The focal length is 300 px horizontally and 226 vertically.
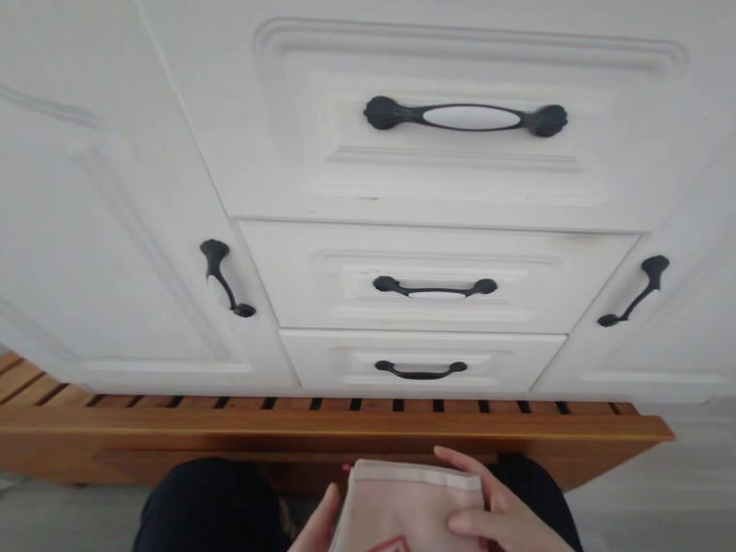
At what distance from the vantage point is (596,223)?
0.257 m

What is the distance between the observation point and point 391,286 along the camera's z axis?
0.334 meters

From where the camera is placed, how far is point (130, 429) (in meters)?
0.681

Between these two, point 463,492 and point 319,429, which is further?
point 319,429

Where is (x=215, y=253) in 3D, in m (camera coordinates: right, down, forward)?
(-0.150, -0.029, 0.332)

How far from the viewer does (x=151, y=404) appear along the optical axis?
653 millimetres

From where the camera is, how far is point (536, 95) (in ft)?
0.620

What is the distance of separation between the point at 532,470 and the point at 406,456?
0.252 metres

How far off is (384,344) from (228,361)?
0.257 m

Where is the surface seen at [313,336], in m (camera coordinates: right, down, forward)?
(-0.073, 0.112, 0.434)

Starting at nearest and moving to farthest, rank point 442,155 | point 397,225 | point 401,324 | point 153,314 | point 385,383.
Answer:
point 442,155 → point 397,225 → point 401,324 → point 153,314 → point 385,383

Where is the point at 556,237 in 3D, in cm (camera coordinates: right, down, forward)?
(18.4, -5.1, 27.3)

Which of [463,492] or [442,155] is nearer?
[442,155]

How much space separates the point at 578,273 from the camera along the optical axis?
1.010ft

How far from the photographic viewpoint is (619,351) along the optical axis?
0.405 meters

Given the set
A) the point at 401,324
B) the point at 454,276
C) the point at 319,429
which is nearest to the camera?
the point at 454,276

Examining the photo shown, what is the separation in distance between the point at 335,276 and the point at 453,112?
0.752 ft

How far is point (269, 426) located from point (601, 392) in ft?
2.128

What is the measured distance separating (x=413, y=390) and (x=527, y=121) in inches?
21.35

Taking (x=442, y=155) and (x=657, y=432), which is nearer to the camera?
(x=442, y=155)

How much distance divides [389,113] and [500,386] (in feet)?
1.779

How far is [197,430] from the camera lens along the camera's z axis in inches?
25.45

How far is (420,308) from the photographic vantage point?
0.371 meters
